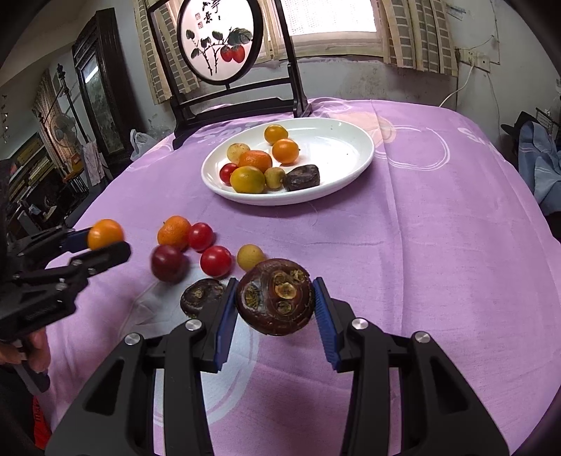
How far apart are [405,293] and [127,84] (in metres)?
1.843

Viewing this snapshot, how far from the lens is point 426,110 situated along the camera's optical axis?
36.4 centimetres

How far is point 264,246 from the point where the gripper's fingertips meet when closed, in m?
0.088

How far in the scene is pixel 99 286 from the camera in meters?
0.216

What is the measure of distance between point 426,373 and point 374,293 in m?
0.111

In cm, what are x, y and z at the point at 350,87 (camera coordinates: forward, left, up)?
(82.6, -34.5, 67.2)

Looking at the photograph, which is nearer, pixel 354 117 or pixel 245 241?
pixel 245 241

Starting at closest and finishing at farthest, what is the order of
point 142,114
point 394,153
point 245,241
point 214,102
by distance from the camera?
point 245,241 < point 394,153 < point 214,102 < point 142,114

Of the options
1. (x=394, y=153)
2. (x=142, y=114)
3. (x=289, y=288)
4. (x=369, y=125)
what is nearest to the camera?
(x=289, y=288)

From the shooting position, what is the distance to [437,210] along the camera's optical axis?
0.184 m

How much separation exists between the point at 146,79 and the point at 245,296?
1677mm

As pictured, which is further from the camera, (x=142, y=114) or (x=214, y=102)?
(x=142, y=114)

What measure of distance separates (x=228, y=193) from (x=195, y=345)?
18.1cm

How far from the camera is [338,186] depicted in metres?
0.216

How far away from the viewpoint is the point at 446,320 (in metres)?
0.115

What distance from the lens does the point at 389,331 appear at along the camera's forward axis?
0.418 ft

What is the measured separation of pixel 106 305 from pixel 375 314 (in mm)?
293

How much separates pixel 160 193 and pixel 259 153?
20.5 centimetres

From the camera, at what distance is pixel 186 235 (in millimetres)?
222

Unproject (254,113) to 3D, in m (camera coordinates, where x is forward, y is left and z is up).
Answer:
(0.464, 0.057, 0.278)

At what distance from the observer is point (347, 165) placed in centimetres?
27.7

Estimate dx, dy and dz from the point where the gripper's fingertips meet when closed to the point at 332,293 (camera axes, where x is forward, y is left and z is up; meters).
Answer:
(0.036, -0.043, -0.015)

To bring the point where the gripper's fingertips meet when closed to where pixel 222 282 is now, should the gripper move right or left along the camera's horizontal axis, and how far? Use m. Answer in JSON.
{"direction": "left", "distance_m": 0.053}

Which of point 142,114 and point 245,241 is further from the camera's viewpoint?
point 142,114

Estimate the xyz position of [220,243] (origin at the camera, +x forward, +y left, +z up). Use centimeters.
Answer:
(23.0, 6.3, -1.6)

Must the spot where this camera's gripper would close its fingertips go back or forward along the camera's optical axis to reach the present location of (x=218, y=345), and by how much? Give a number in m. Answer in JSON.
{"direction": "back", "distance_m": 0.058}

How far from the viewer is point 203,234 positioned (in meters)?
0.217
